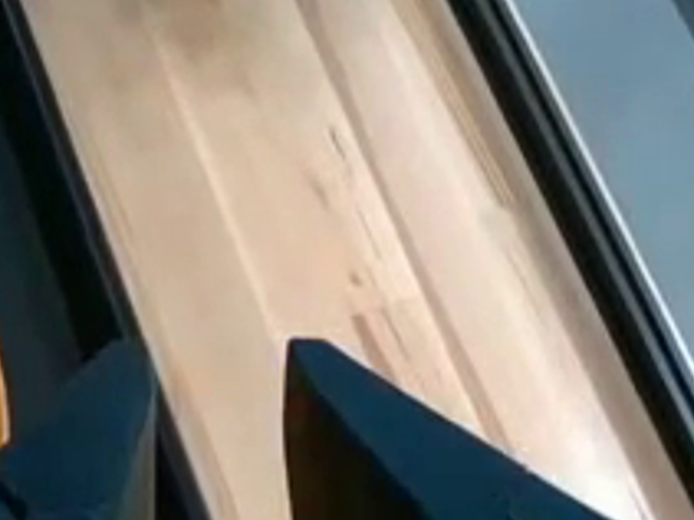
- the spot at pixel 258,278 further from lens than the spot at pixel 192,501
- Yes
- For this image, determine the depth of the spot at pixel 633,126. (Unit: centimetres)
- 189.4 cm
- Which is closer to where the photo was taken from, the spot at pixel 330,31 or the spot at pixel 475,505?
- The spot at pixel 475,505
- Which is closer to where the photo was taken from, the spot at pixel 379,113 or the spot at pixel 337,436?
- The spot at pixel 337,436
